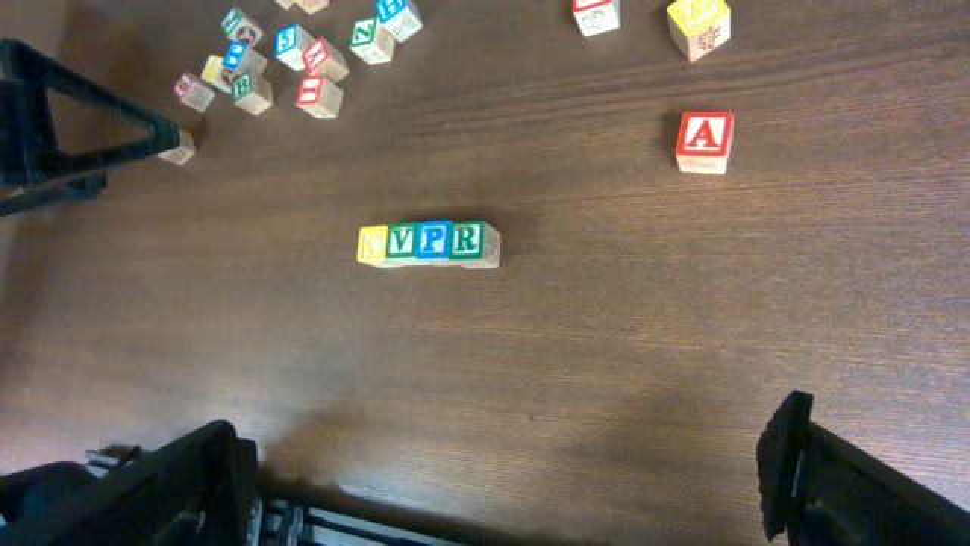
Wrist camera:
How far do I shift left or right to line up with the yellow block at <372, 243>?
95 millimetres left
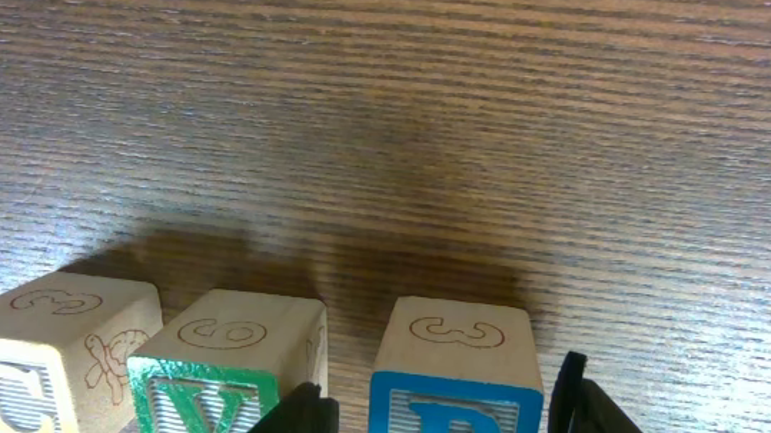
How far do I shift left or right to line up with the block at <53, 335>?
72 millimetres left
